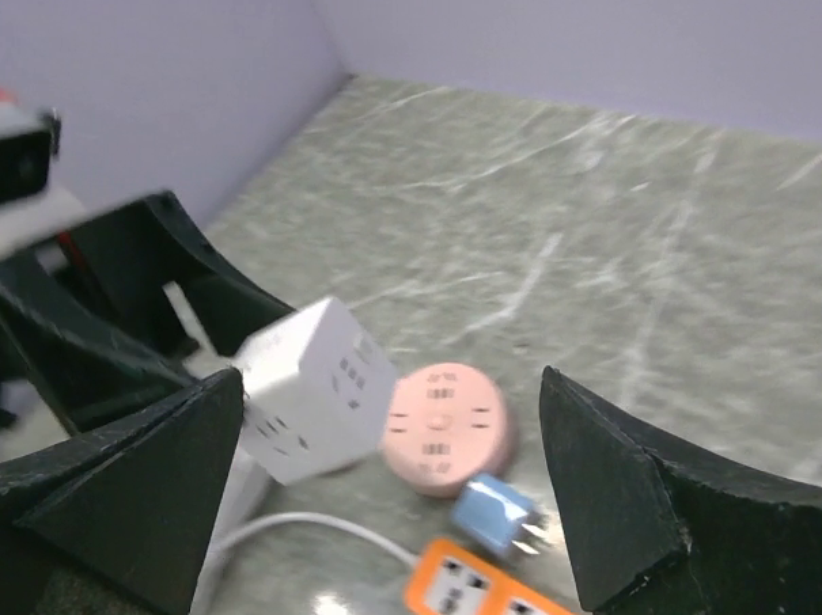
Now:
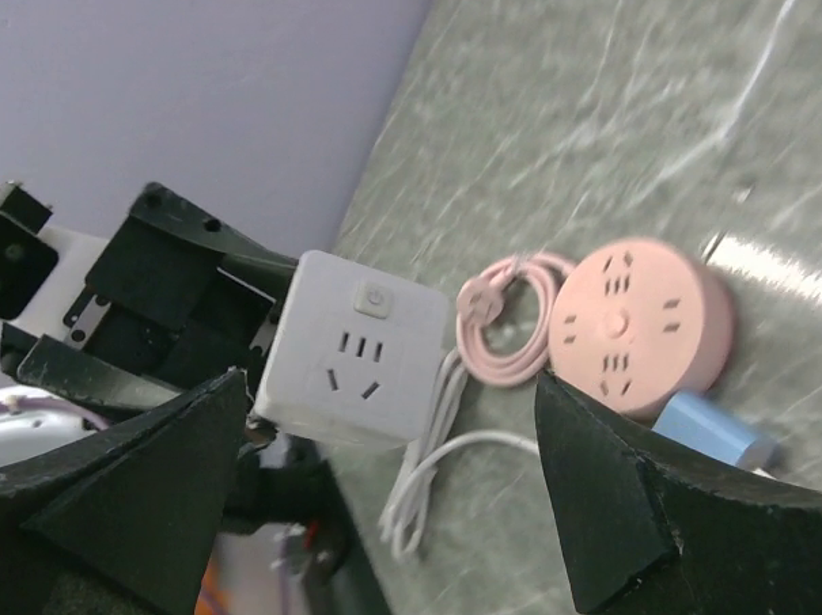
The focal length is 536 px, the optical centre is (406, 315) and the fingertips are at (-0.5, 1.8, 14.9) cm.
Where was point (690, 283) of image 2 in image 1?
[495, 396]
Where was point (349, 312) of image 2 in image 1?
[350, 349]
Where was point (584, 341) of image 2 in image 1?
[412, 432]
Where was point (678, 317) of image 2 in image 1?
[486, 418]
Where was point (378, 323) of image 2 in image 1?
[363, 364]
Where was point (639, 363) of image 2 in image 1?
[455, 449]
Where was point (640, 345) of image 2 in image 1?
[457, 436]
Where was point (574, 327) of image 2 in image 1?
[403, 421]
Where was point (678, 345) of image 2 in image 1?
[485, 438]
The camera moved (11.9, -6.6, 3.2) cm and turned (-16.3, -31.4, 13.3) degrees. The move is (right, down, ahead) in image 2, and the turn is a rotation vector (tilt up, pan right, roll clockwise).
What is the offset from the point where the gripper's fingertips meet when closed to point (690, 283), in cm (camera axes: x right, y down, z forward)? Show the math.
Match in image 1: (495, 396)
Lens distortion: small
With the camera's turn undone = (495, 396) rotated by (16.3, 31.4, -13.3) degrees = (873, 168)
Parallax in x = 873 − 690 = 183 px
Pixels from centre = 873 − 406 = 467 px
Depth = (focal length × move right − pixels from centre × move ahead) / parallax = (536 × 11.9 − 467 × 3.2) / 183 = (6378.4 − 1494.4) / 183 = 4884 / 183 = 26.7 cm
Right of the camera ≈ 14.3 cm
Down from the camera ≈ -1.7 cm
Offset = (right, down, depth) − fingertips = (14.3, -1.7, 26.7) − (-0.5, 1.8, 14.9) = (14.8, -3.5, 11.8) cm
Would the fingertips close on that exact spot? no
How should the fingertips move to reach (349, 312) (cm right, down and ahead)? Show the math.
Match in image 1: (350, 349)
Lens distortion: small
With the camera's turn undone = (350, 349) rotated by (16.3, 31.4, -13.3) degrees = (654, 163)
Parallax in x = 654 − 349 = 305 px
Pixels from centre = 654 − 406 = 248 px
Depth = (focal length × move right − pixels from centre × move ahead) / parallax = (536 × 11.9 − 248 × 3.2) / 305 = (6378.4 − 793.6) / 305 = 5584.8 / 305 = 18.3 cm
Right of the camera = (x − centre x) × depth / focal length = (349 − 406) × 18.3 / 536 = -1.9 cm
Down from the camera = (y − centre y) × depth / focal length = (312 − 315) × 18.3 / 536 = -0.1 cm
Offset = (right, down, depth) − fingertips = (-1.9, -0.1, 18.3) − (-0.5, 1.8, 14.9) = (-1.4, -1.9, 3.4) cm
Would the fingertips close on that exact spot? no
